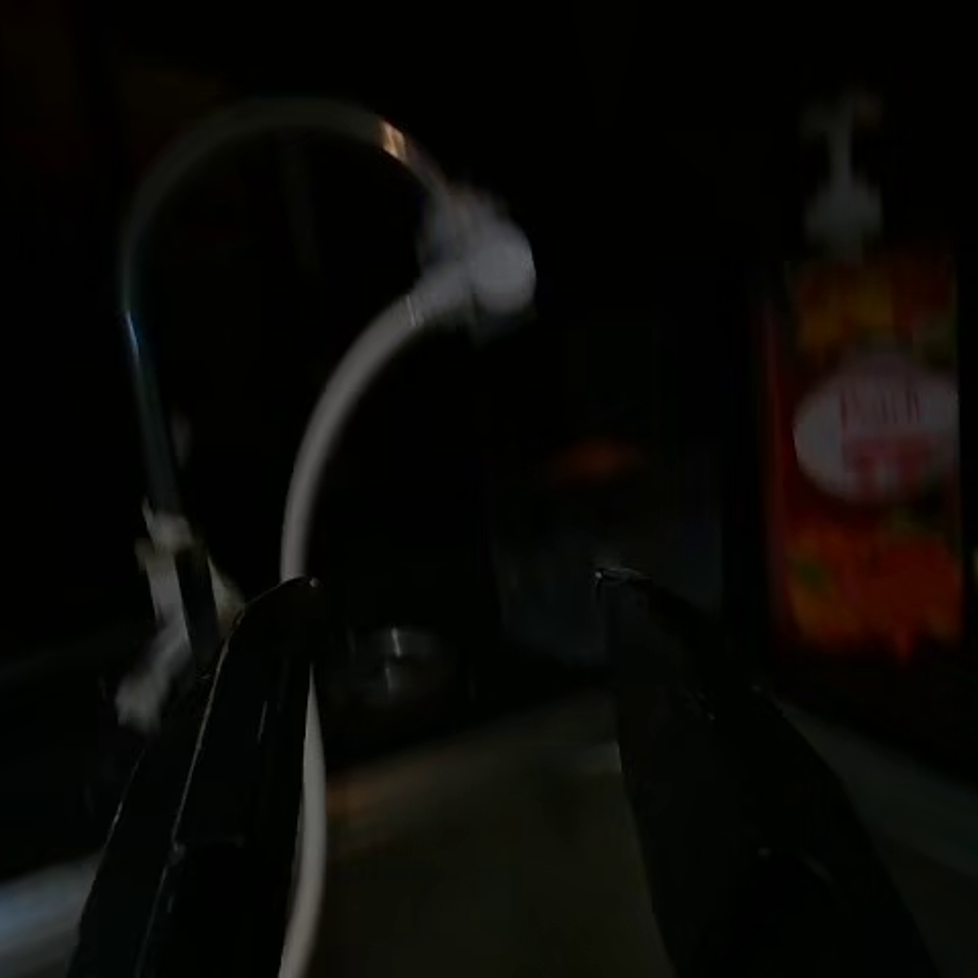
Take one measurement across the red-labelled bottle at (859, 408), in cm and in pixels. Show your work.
True span ≈ 29.2 cm
Edges: (851, 96), (867, 654)
Span in the image = √((867 - 851)² + (654 - 96)²) = 558 px
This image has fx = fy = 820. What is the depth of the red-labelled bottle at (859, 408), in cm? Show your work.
Depth = focal length · true span / span in the image = 820 · 29.2 / 558 = 42.9 cm
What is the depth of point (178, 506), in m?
0.394
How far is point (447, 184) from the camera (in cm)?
34.5
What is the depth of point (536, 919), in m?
0.394
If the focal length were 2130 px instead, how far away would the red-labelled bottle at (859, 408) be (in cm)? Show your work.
Depth = focal length · true span / span in the image = 2130 · 29.2 / 558 = 111.5 cm
